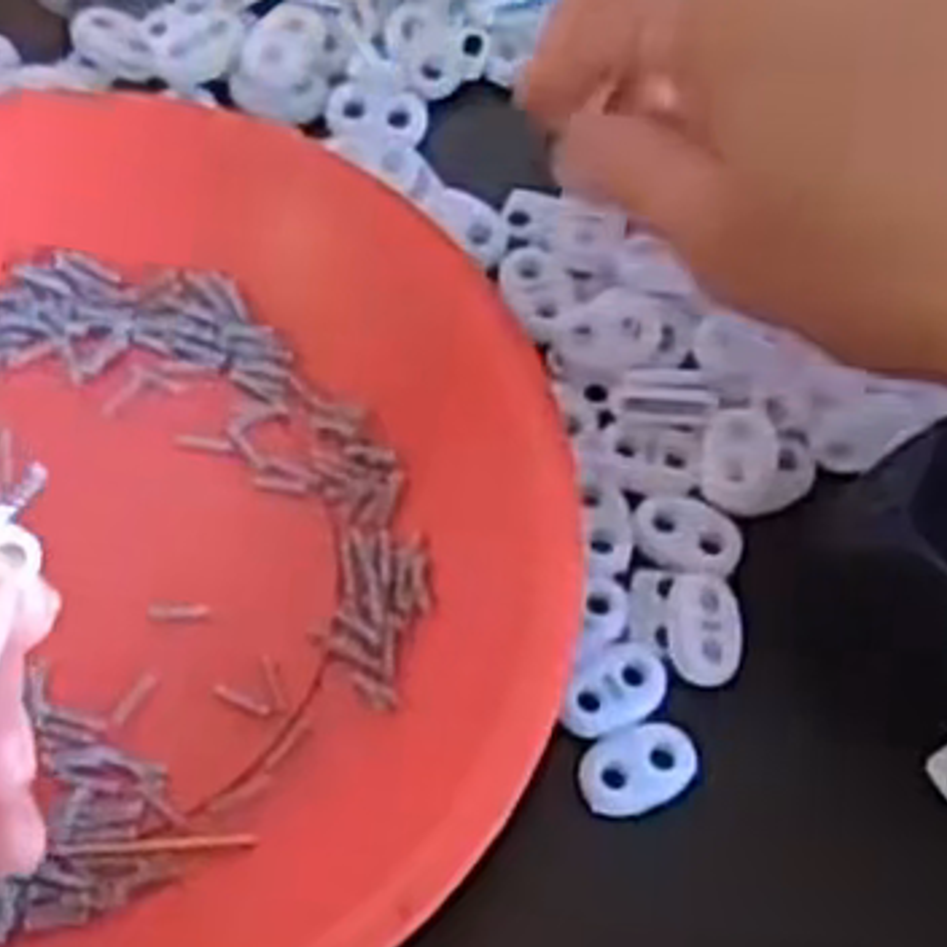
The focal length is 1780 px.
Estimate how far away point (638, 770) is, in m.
0.335
